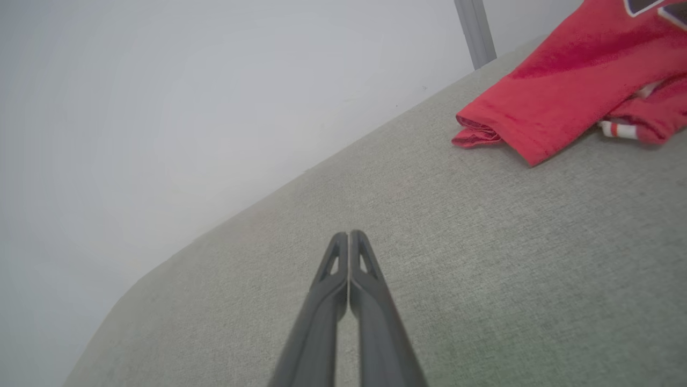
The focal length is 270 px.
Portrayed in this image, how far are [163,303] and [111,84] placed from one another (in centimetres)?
42.6

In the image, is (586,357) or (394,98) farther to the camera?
(394,98)

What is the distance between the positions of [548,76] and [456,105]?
0.357 ft

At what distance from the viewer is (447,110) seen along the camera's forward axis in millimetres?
330

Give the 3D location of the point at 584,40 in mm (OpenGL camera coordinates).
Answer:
(196, 125, -203)

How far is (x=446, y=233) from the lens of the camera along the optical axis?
19.9 cm

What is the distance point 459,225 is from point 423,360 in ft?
0.312

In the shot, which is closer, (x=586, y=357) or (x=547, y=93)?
(x=586, y=357)

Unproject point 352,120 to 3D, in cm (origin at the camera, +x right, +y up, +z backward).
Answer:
(2.0, 16.8, -59.9)

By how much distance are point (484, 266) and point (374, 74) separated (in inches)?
19.23

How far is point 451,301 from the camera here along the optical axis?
0.545 feet

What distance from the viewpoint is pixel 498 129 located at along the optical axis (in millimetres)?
221

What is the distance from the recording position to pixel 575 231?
15.2 centimetres

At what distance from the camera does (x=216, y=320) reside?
293 mm

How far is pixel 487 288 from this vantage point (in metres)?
0.160

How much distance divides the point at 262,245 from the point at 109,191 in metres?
0.480

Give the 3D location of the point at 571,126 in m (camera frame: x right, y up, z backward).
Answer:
(0.162, 0.048, -0.182)

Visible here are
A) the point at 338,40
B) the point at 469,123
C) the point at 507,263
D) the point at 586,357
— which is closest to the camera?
the point at 586,357

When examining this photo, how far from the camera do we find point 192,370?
0.863 ft

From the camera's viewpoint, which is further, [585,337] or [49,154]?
[49,154]

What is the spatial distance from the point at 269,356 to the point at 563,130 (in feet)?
0.938

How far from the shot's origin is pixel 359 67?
54.5 cm

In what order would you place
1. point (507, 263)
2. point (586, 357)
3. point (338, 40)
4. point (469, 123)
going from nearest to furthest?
point (586, 357) → point (507, 263) → point (469, 123) → point (338, 40)
